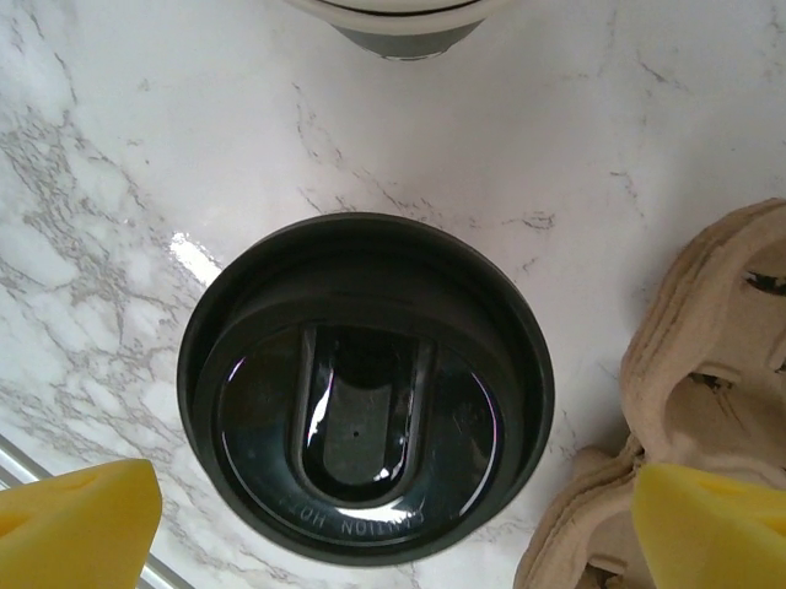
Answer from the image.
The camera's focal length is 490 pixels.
Please report the left/right offset of the black lid at column 366, row 387 from the gripper. [centimetres]
Answer: 0.6 centimetres to the left or so.
How much farther forward along the gripper's pointing direction is the black lid at column 366, row 387 than the fingertips in centimetres?
Answer: It's 1.0 centimetres.
